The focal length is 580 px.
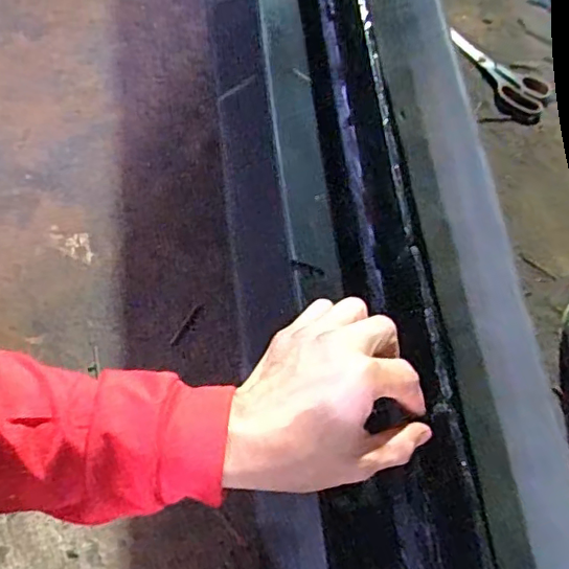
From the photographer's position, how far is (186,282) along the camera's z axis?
732 mm

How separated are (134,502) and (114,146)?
0.604m

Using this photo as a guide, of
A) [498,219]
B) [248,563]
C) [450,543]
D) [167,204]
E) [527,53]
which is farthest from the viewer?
[527,53]

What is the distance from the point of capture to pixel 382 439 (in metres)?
0.330

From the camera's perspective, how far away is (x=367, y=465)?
12.50 inches

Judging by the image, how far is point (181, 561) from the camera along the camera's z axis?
614 millimetres

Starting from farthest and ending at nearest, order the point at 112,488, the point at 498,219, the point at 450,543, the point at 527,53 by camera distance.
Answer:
the point at 527,53 > the point at 498,219 > the point at 450,543 > the point at 112,488

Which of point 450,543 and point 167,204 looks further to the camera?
point 167,204

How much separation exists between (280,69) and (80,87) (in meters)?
0.485

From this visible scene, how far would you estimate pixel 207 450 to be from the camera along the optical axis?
0.973ft

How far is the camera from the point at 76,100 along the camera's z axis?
32.97 inches

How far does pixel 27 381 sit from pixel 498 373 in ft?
0.974

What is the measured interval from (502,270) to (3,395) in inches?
12.75

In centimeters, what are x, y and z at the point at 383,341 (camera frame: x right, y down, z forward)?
(5.8, 3.3, 33.8)

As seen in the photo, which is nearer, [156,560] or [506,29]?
[156,560]

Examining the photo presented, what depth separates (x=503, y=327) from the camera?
40.4cm

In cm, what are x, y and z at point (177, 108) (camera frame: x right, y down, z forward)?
(-15.3, -25.1, 82.8)

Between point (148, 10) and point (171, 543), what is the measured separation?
29.25 inches

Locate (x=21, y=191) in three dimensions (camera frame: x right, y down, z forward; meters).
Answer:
(-0.349, -0.123, 0.771)

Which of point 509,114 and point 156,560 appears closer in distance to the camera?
point 156,560

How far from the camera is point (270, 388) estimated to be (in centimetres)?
31.9

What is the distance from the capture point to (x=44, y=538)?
0.617 m

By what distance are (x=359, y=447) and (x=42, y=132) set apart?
68.9 centimetres
